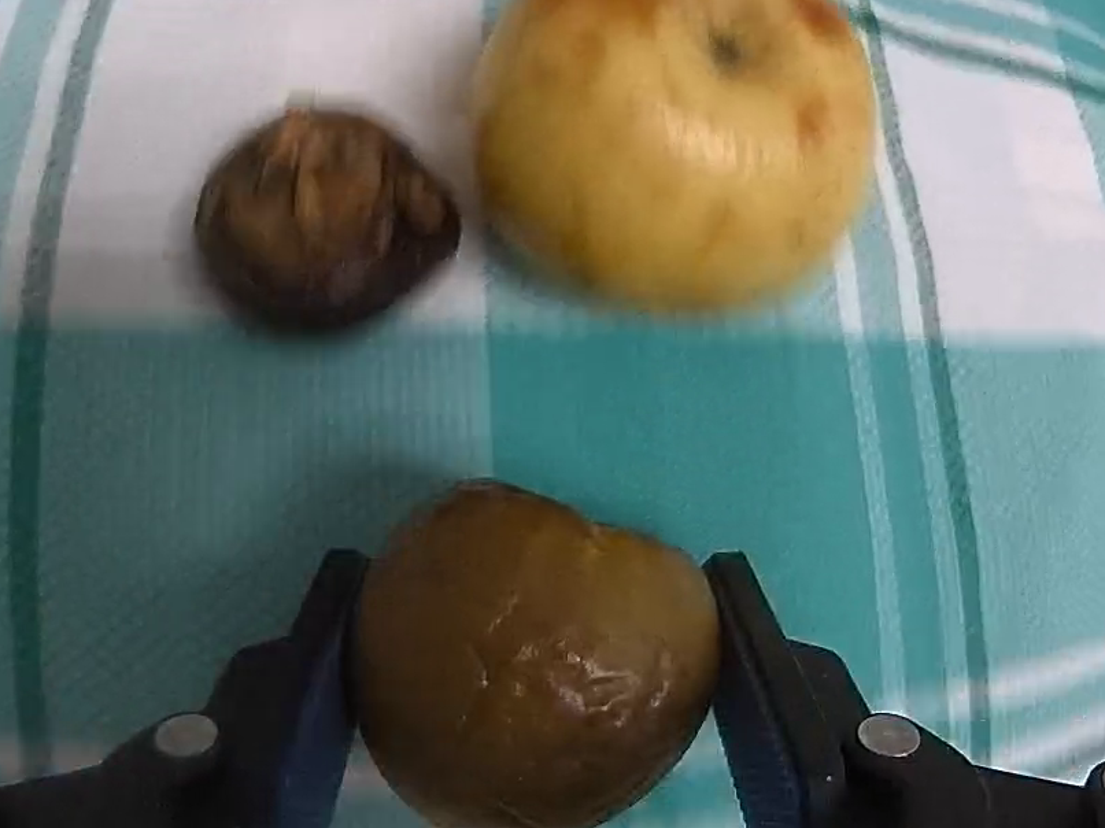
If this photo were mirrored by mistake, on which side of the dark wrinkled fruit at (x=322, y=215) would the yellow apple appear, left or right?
left
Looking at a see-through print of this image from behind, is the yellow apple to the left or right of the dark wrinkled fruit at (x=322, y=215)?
left
